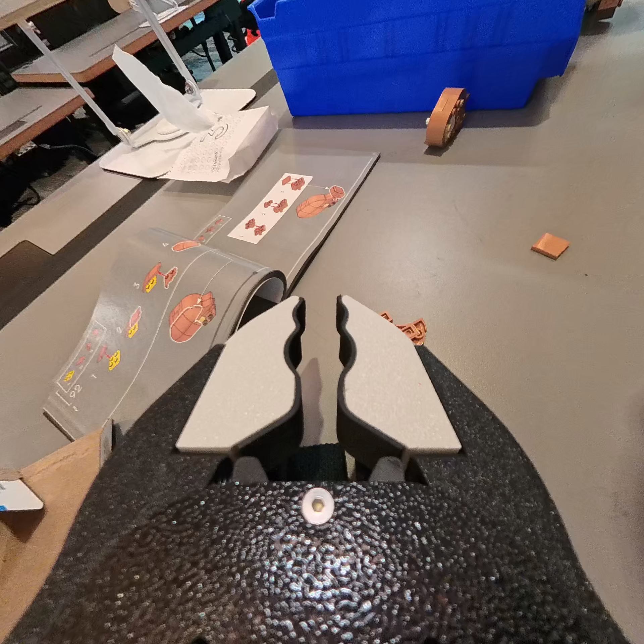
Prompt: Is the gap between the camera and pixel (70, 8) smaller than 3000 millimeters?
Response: yes

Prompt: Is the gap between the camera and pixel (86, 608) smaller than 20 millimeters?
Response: no

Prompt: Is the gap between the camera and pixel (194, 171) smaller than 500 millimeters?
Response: yes

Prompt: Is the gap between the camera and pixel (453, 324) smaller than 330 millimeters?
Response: yes

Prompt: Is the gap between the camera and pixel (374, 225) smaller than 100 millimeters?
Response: no

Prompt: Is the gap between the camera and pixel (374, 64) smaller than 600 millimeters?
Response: yes

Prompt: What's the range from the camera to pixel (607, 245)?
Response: 177 millimeters

